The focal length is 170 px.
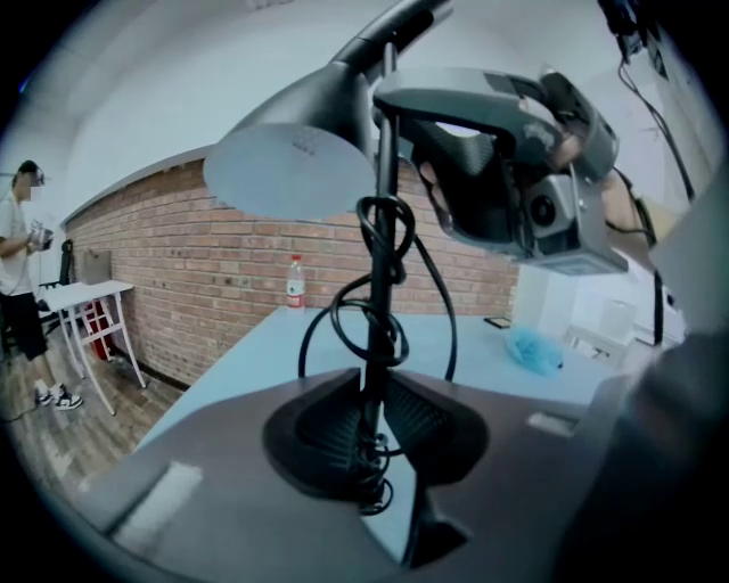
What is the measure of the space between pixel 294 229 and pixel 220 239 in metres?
0.368

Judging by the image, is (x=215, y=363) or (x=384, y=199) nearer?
(x=384, y=199)

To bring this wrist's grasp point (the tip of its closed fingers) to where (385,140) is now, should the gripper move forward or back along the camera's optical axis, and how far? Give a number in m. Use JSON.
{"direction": "back", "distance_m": 0.030}

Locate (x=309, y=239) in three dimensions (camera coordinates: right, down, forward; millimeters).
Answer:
(-229, -203, 673)

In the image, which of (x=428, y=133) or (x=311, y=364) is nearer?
(x=428, y=133)

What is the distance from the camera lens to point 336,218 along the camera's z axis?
663 mm

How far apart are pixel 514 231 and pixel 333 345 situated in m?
0.458

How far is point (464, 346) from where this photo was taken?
500mm

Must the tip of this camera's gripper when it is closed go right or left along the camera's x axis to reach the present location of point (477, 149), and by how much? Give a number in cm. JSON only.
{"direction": "right", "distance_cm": 6.8}

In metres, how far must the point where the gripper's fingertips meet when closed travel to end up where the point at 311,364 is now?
0.311

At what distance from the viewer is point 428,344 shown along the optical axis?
506mm

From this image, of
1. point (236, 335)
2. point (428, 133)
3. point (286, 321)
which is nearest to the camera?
point (428, 133)

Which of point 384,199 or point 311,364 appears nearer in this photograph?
point 384,199

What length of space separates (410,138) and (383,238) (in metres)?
0.072

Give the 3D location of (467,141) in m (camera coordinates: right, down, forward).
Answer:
(0.070, -0.101, 0.085)

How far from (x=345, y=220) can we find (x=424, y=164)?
0.618 meters

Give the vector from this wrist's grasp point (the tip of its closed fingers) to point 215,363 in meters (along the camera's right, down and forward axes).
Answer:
(-0.339, 0.114, 0.183)

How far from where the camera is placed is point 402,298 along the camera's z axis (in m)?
0.755

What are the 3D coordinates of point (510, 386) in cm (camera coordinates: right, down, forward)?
(34.8, 23.4, 30.3)

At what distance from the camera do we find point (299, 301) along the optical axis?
0.605 metres

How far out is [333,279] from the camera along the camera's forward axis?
71.5cm

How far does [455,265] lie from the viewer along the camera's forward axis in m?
0.748

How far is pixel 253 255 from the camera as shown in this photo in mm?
663

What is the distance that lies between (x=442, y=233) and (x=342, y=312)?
56.2 cm

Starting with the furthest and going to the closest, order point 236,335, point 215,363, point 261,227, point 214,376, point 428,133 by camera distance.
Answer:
1. point 236,335
2. point 261,227
3. point 215,363
4. point 214,376
5. point 428,133

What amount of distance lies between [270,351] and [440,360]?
0.444m

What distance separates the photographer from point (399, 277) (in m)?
0.099
